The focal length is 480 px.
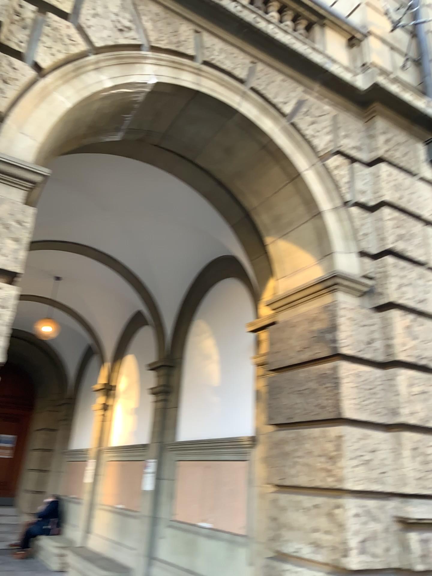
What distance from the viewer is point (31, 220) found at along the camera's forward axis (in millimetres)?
2850

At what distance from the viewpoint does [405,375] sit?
4.00 m

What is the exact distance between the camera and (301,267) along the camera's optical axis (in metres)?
4.64

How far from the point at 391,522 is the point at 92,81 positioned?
3886 mm

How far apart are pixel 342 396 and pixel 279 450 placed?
90 cm

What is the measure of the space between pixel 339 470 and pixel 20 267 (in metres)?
2.66

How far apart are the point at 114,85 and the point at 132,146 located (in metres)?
0.96

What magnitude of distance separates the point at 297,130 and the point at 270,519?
3.51m

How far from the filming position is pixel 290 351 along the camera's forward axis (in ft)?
14.5

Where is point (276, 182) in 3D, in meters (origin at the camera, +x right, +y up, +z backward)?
(0.60, 0.97, -4.66)

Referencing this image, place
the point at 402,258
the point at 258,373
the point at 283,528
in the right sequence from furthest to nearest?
the point at 258,373, the point at 402,258, the point at 283,528

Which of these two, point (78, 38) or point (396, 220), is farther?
point (396, 220)

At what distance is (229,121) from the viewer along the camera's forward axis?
435 cm

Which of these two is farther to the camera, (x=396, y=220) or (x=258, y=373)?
(x=258, y=373)

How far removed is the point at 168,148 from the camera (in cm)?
473

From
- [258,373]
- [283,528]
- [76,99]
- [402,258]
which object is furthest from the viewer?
[258,373]

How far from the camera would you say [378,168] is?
463cm

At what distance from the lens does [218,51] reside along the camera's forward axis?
13.8ft

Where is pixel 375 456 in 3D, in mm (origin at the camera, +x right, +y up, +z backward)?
(1238, -1347, -3672)

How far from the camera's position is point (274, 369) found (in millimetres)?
4578

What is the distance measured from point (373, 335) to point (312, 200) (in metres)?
1.34

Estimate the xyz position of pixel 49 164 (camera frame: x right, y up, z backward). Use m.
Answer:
(-1.21, 0.86, -3.47)

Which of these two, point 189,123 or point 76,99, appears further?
point 189,123
